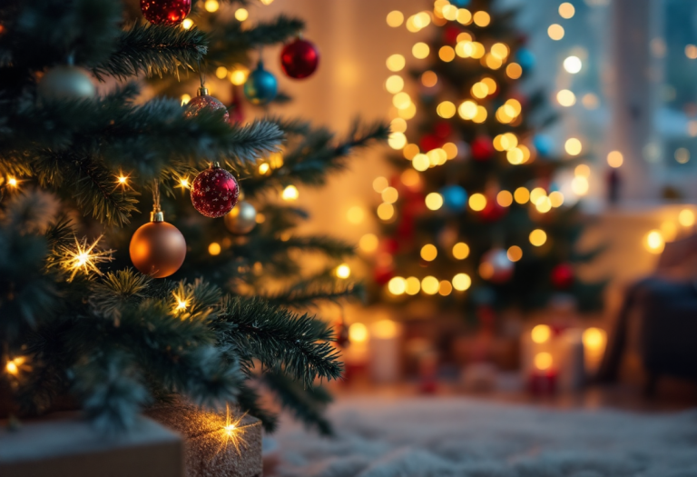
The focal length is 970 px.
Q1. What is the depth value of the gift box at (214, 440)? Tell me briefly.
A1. Somewhere near 4 feet.

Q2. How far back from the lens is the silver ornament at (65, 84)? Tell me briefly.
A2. Its depth is about 3 feet.

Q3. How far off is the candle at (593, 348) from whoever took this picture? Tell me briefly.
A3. Maybe 9 feet.

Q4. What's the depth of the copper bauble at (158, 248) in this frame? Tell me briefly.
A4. It's 4 feet away.

